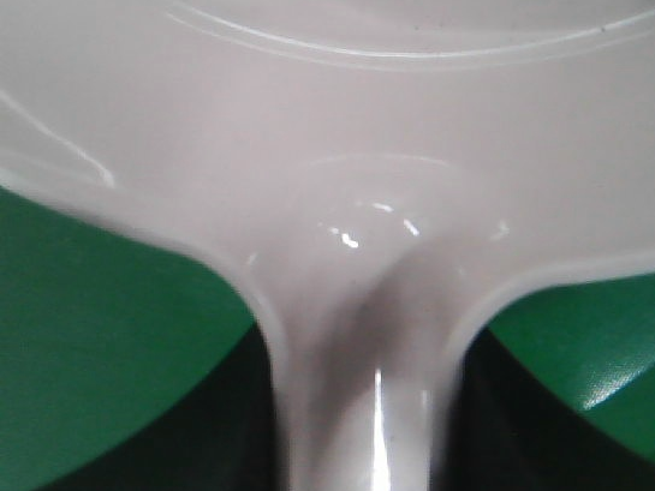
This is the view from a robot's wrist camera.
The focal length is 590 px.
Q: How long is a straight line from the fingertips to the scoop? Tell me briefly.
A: Around 1.5 in, I'd say.
